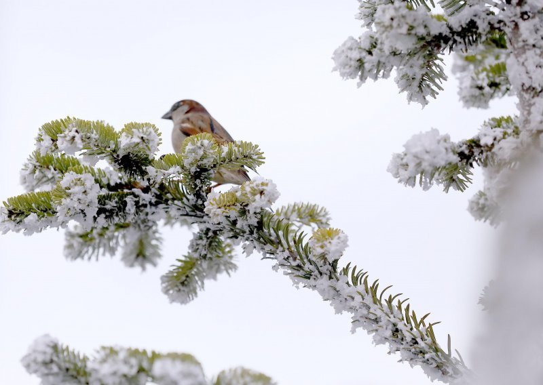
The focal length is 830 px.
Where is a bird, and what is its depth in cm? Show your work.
Location: (201, 124)
Opposite edges: (175, 102), (242, 184)
Apparent span = √((242 - 175)² + (184 - 102)²) = 106 px
True span ≈ 13.1 cm
Depth = focal length · true span / apparent span = 830 · 13.1 / 106 = 102.6 cm
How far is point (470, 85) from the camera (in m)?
0.804
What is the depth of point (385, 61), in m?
0.703
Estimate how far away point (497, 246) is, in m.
0.547
